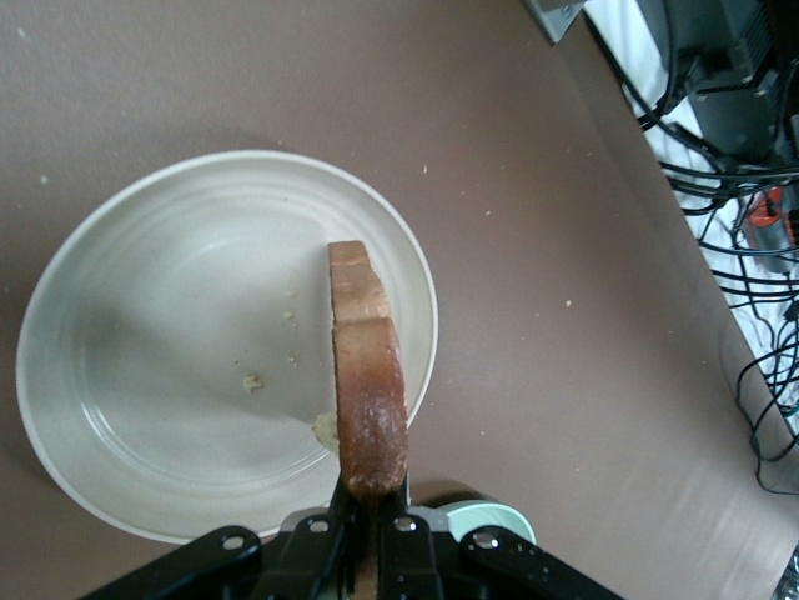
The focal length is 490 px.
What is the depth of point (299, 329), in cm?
26.5
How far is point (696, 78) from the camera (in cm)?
39.3
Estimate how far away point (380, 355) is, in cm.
13.5
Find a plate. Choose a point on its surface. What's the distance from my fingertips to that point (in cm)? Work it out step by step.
Where the fingertips would meet: pixel (373, 488), depth ≈ 16.4 cm
Plate: pixel (187, 290), depth ≈ 22.7 cm
Forward = object depth − fingertip depth = 22.7 − 16.4 = 6.3 cm
Right of the fingertips ≈ -9.1 cm
Down from the fingertips ≈ -6.9 cm
Distance = √(forward² + right² + down²) = √(6.3² + (-9.1)² + (-6.9)²) = 13.0 cm
